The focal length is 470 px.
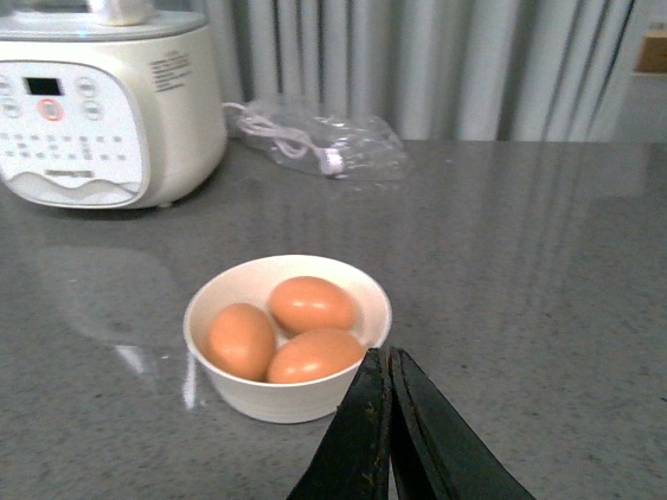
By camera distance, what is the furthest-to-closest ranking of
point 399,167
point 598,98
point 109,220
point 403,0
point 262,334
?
1. point 598,98
2. point 403,0
3. point 399,167
4. point 109,220
5. point 262,334

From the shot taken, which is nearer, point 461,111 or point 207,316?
point 207,316

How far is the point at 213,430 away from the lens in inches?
10.20

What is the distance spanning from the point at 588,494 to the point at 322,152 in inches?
17.26

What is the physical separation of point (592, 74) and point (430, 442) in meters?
0.714

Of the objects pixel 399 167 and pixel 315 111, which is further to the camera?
pixel 315 111

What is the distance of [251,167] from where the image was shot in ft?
1.970

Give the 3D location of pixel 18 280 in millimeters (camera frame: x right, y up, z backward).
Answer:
(-259, -25, -385)

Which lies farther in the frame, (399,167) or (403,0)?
(403,0)

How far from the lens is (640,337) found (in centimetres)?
32.7

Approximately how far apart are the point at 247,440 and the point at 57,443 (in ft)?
0.335

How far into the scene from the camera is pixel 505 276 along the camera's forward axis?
39.0 centimetres

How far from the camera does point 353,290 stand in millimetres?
309

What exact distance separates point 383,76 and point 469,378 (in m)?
0.494

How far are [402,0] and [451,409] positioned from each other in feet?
2.106

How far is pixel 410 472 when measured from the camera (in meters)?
0.079

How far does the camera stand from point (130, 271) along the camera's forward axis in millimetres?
395

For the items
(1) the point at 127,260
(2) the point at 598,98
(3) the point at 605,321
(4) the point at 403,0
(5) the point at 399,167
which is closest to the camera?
(3) the point at 605,321

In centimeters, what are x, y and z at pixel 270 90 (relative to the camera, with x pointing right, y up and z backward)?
(-8.8, 22.2, -66.0)

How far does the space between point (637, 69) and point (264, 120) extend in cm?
56.5

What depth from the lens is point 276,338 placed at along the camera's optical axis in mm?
295

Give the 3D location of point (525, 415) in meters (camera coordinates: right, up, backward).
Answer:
(0.110, -0.095, -0.268)

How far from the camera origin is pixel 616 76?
64.5 centimetres
